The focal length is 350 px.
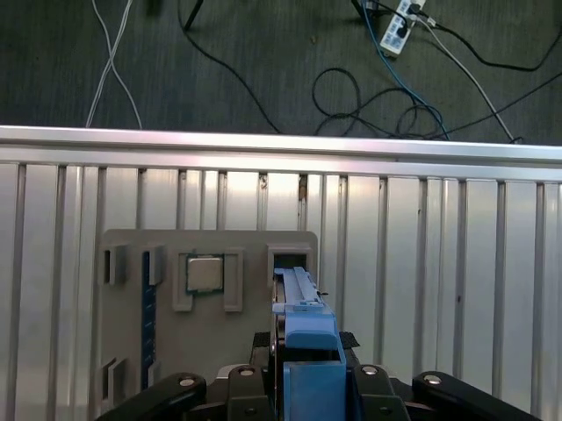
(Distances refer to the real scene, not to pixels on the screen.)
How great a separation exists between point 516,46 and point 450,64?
25.4cm

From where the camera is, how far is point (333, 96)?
1199 mm

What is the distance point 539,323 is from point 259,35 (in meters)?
1.169

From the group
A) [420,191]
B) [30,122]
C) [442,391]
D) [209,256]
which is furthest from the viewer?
[30,122]

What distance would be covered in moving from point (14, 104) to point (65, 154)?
1153 millimetres

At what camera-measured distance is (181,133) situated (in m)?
0.345

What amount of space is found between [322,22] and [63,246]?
1.162 metres

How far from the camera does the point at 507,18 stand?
1.218 meters

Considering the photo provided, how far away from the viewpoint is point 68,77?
3.939 feet

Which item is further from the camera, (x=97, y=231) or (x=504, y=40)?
(x=504, y=40)

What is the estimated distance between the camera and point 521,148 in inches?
13.57

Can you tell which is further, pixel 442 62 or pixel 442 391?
pixel 442 62

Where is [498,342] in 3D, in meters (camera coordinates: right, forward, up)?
(0.221, 0.348, -0.129)

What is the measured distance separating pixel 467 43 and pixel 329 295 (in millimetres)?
1261

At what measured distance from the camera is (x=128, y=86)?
119.8 cm

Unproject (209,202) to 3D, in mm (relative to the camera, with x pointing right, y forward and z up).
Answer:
(-69, 345, 12)

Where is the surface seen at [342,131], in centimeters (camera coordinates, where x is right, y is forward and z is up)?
(21.7, 119.9, 28.7)

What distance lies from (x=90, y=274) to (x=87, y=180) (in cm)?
9.3

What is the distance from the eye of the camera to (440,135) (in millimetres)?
1201

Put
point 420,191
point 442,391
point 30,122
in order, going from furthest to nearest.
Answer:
1. point 30,122
2. point 420,191
3. point 442,391

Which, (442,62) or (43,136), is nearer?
(43,136)

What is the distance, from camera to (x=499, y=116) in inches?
47.50

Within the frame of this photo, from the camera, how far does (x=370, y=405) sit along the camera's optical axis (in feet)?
0.304
